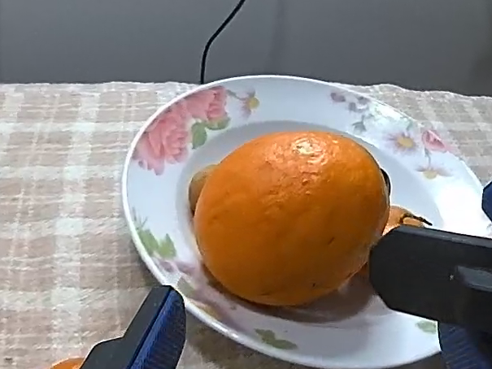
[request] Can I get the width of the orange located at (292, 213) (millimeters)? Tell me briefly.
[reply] In reality, the orange located at (292, 213) is 68 mm wide.
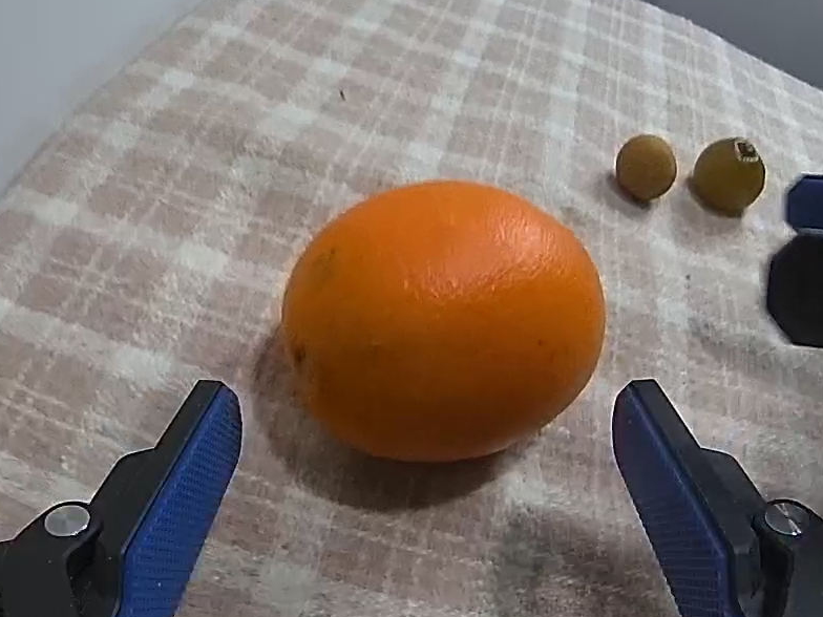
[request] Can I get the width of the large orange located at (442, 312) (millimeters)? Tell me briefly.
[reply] In reality, the large orange located at (442, 312) is 69 mm wide.
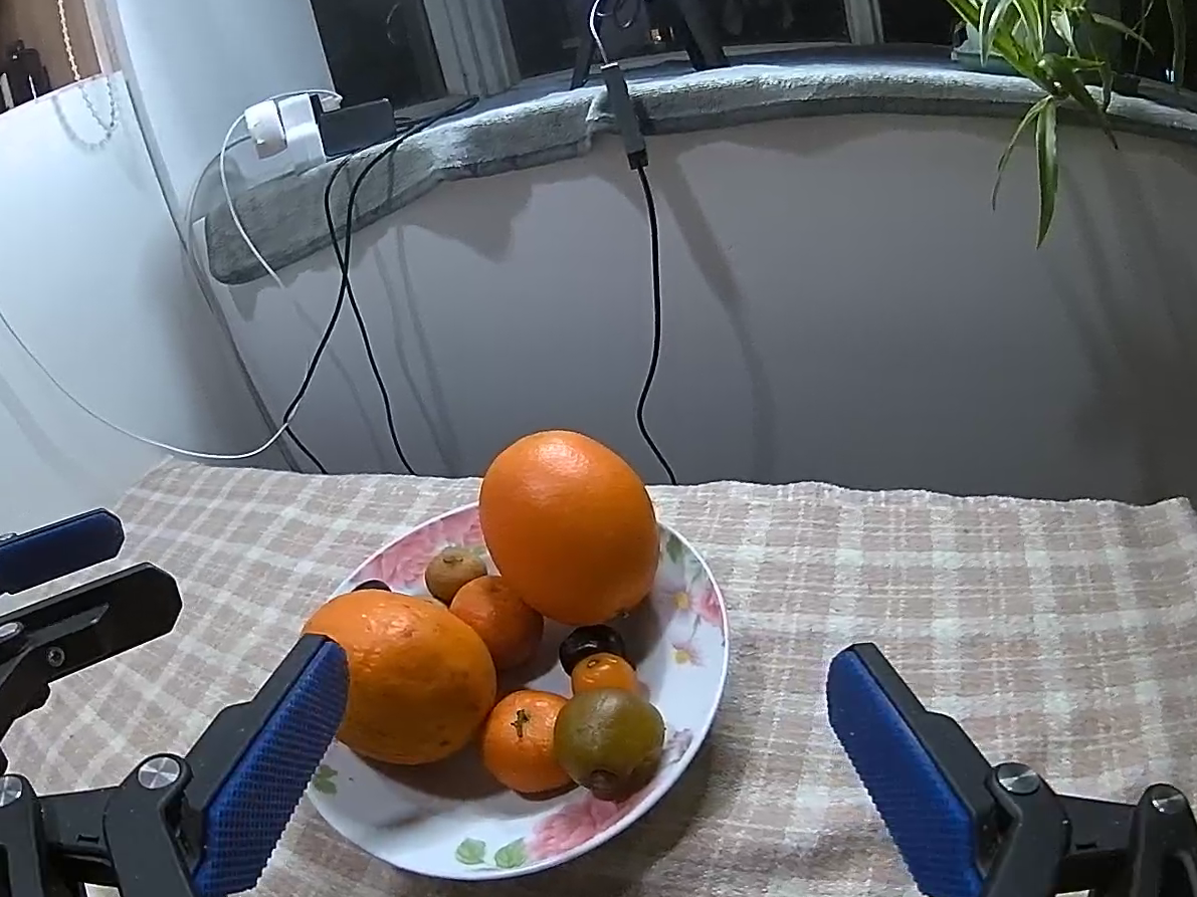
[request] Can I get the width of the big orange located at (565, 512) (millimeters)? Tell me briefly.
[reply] In reality, the big orange located at (565, 512) is 62 mm wide.
